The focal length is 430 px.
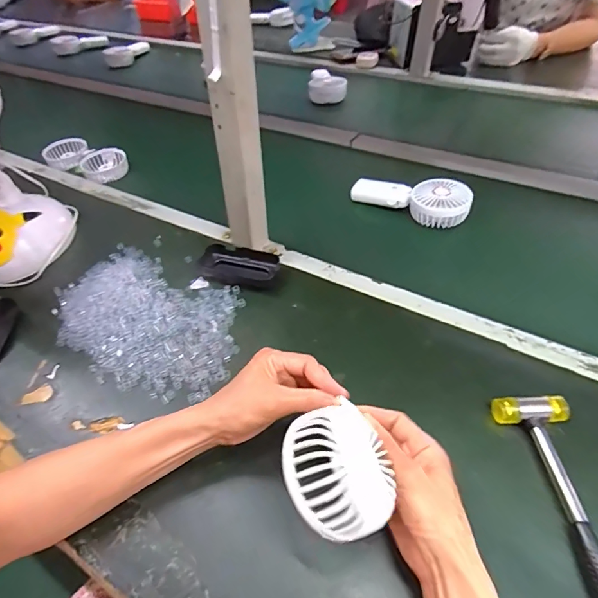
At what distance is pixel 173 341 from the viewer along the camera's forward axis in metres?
0.498

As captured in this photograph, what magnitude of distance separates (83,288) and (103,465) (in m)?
0.288

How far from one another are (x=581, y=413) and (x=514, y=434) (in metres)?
0.067

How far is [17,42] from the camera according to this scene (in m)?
1.380

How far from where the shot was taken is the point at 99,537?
1.216 ft

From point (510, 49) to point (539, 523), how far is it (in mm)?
1118

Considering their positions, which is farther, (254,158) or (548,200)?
(548,200)

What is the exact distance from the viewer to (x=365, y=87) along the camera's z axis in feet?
3.634

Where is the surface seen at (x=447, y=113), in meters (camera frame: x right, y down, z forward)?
(0.373, -0.472, 1.110)

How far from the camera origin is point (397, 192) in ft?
2.279

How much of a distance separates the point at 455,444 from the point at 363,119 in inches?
37.21

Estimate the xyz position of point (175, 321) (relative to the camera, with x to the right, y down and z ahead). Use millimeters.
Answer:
(-155, 27, 519)

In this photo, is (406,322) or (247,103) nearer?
(247,103)

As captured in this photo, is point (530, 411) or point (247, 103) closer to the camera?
point (530, 411)

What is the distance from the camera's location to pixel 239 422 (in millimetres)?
364

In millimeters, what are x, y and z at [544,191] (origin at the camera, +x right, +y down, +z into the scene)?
(426, -188, 781)

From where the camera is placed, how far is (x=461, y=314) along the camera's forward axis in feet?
1.764

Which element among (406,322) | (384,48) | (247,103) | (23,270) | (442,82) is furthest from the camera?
(384,48)

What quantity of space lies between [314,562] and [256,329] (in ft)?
0.815

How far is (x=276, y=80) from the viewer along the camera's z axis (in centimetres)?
100.6

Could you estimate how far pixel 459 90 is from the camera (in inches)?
42.38

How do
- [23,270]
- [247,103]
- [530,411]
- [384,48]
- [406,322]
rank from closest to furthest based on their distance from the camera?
[530,411], [247,103], [406,322], [23,270], [384,48]

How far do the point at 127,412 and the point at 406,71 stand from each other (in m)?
1.048
